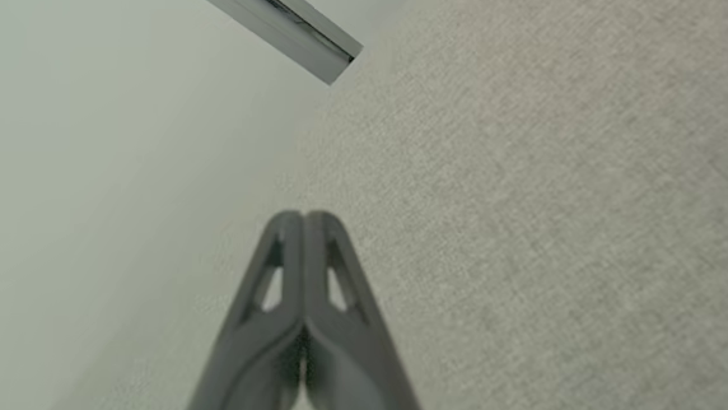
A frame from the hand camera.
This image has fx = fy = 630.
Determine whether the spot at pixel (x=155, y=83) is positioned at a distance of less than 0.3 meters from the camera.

no

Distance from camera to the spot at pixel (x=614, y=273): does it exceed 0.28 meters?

no

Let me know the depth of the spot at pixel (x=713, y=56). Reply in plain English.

Close to 0.201 meters.

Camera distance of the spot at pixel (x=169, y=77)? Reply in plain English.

0.726 meters or so.

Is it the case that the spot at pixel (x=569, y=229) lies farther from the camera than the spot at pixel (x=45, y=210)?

no

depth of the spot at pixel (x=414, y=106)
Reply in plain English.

It's about 0.323 meters away.

